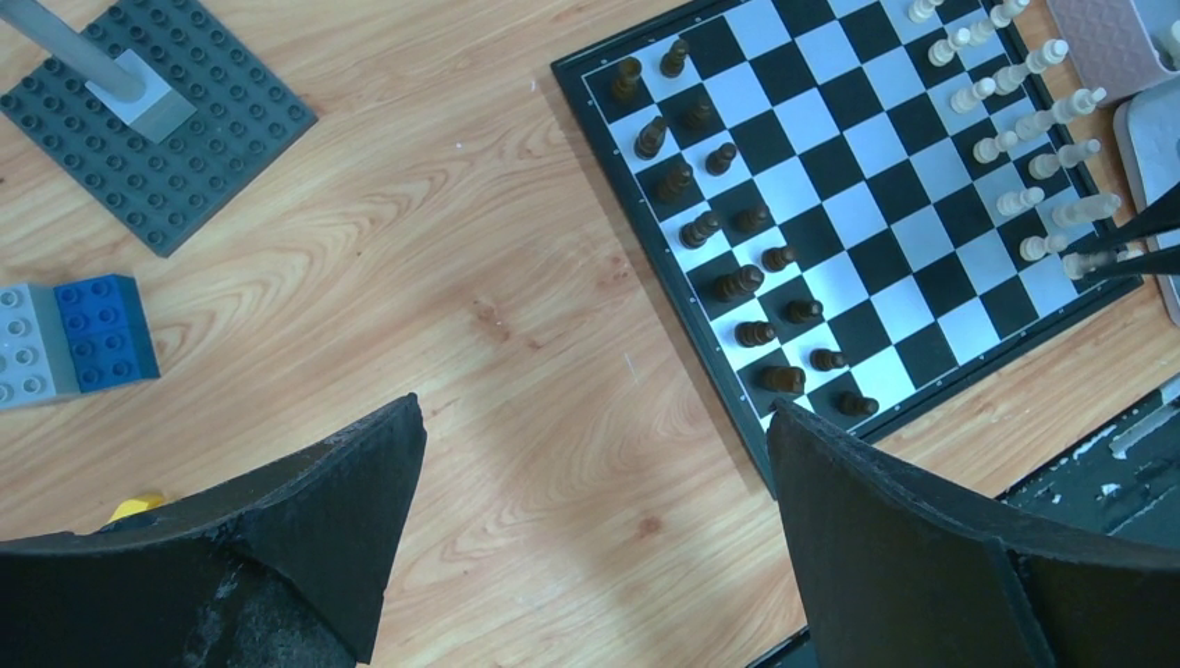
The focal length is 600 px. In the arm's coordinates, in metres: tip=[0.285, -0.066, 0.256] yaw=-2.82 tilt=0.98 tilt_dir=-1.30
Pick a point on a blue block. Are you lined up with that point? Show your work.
Blue block: pixel (105, 320)
Where the gripper would land if lowered vertically: (563, 398)
Offset right in the picture ≈ -0.264 m
Offset up in the picture ≈ 0.039 m
Picture right, in the arm's axes = (cos(yaw), sin(yaw)) = (cos(-2.82), sin(-2.82)) = (-0.949, -0.316)
Picture up, in the arm's axes = (-sin(yaw), cos(yaw)) = (0.316, -0.949)
Move = offset right × picture right + offset up × picture up = -0.264 × (-0.949, -0.316) + 0.039 × (0.316, -0.949) = (0.263, 0.046) m
Goal = tip + move = (0.285, -0.066) + (0.263, 0.046) = (0.548, -0.020) m
Distance to move = √(0.263² + 0.046²) = 0.267 m
Lined up (within 0.02 m)? 0.267 ≥ 0.02, so no
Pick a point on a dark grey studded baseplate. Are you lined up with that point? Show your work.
Dark grey studded baseplate: pixel (166, 184)
Where the gripper would land if lowered vertically: (563, 398)
Offset right in the picture ≈ -0.244 m
Offset up in the picture ≈ 0.126 m
Picture right, in the arm's axes = (cos(yaw), sin(yaw)) = (cos(-2.82), sin(-2.82)) = (-0.949, -0.316)
Picture up, in the arm's axes = (-sin(yaw), cos(yaw)) = (0.316, -0.949)
Move = offset right × picture right + offset up × picture up = -0.244 × (-0.949, -0.316) + 0.126 × (0.316, -0.949) = (0.271, -0.042) m
Goal = tip + move = (0.285, -0.066) + (0.271, -0.042) = (0.556, -0.108) m
Distance to move = √(0.271² + (-0.042)²) = 0.274 m
Lined up (within 0.02 m)? 0.274 ≥ 0.02, so no
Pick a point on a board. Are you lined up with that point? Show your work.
Board: pixel (813, 73)
Where the gripper would land if lowered vertically: (563, 398)
Offset right in the picture ≈ 0.163 m
Offset up in the picture ≈ 0.221 m
Picture right, in the arm's axes = (cos(yaw), sin(yaw)) = (cos(-2.82), sin(-2.82)) = (-0.949, -0.316)
Picture up, in the arm's axes = (-sin(yaw), cos(yaw)) = (0.316, -0.949)
Move = offset right × picture right + offset up × picture up = 0.163 × (-0.949, -0.316) + 0.221 × (0.316, -0.949) = (-0.085, -0.261) m
Goal = tip + move = (0.285, -0.066) + (-0.085, -0.261) = (0.200, -0.327) m
Distance to move = √((-0.085)² + (-0.261)²) = 0.274 m
Lined up (within 0.02 m)? 0.274 ≥ 0.02, so no
